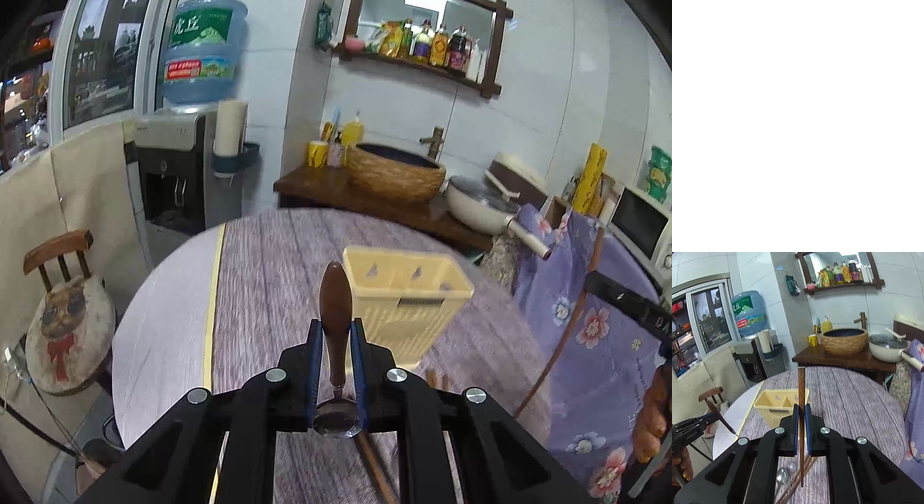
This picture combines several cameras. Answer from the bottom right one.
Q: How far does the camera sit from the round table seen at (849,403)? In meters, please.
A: 0.42 m.
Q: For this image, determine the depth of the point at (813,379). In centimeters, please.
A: 63 cm.
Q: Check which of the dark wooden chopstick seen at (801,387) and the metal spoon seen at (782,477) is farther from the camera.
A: The metal spoon.
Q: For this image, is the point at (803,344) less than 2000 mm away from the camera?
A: Yes.
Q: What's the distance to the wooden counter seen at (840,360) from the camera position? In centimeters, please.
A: 74 cm.
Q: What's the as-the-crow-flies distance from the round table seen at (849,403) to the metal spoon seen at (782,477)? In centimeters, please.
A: 35 cm.
